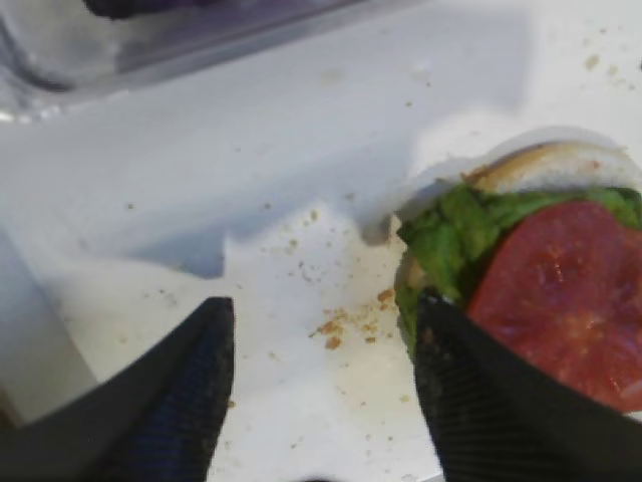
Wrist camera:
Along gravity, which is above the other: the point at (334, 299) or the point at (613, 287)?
the point at (613, 287)

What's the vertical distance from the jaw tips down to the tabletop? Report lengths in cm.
3.4 cm

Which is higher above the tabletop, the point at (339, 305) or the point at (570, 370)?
the point at (570, 370)

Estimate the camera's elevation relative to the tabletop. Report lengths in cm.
12.8 cm

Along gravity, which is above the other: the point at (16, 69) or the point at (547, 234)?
the point at (16, 69)

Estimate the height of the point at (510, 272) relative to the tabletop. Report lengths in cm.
2.6 cm

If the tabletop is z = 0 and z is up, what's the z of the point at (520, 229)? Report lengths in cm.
2.2 cm

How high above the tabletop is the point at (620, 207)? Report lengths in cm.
1.7 cm

